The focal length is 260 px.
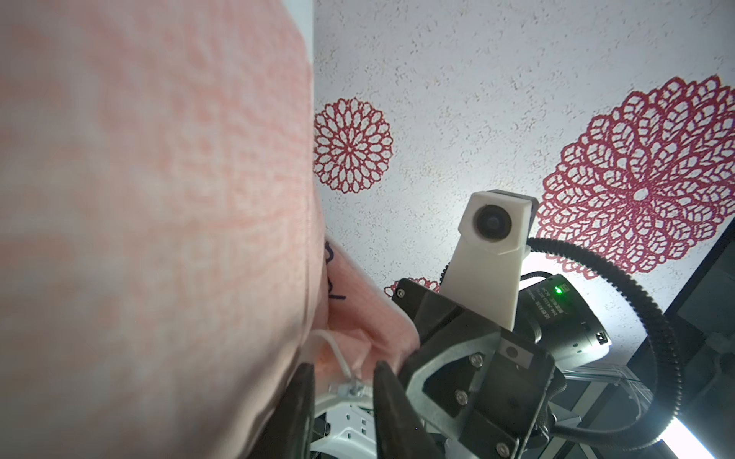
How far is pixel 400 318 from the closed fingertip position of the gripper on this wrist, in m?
0.037

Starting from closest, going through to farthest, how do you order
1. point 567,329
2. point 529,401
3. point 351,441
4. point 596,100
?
point 529,401, point 567,329, point 351,441, point 596,100

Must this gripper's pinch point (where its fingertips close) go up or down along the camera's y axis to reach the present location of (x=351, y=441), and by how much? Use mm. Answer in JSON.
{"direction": "down", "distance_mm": 198}

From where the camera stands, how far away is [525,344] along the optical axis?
15.3 centimetres

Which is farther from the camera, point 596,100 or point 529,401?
point 596,100

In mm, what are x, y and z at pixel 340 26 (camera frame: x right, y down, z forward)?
(-30, -310, 421)

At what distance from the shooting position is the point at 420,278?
0.588 meters

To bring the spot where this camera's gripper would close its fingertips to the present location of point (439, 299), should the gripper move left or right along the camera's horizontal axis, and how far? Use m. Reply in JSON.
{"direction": "right", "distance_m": 0.053}

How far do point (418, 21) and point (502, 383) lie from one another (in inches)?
18.59

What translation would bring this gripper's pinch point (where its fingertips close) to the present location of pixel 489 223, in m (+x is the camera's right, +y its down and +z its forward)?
(0.080, -0.053, 0.062)

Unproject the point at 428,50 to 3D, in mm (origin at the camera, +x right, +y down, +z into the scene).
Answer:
(116, -273, 423)

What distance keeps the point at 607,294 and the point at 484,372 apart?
65.0 cm

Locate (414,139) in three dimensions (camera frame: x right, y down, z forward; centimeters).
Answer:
(10.3, -15.3, 47.5)

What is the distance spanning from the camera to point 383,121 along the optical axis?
0.467 meters

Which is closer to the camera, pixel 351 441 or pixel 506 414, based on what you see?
pixel 506 414

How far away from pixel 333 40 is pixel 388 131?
16.5cm

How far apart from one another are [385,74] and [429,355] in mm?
439

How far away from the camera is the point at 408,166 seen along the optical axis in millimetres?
494

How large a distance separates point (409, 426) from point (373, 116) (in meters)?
0.464

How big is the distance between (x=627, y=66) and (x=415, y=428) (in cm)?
61.9

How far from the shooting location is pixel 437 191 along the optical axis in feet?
1.665

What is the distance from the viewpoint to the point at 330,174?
50.8cm

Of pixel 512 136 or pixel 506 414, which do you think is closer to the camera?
pixel 506 414

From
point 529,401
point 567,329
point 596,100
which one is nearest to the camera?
point 529,401

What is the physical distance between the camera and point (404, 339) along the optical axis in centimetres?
12.1

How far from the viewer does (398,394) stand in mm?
74

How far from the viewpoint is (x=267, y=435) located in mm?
67
